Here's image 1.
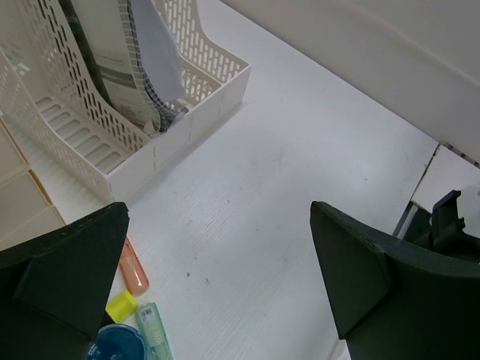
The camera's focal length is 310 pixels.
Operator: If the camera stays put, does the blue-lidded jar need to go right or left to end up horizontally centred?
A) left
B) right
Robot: B
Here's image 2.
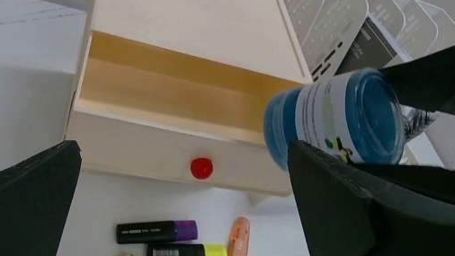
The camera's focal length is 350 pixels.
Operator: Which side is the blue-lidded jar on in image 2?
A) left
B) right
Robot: B
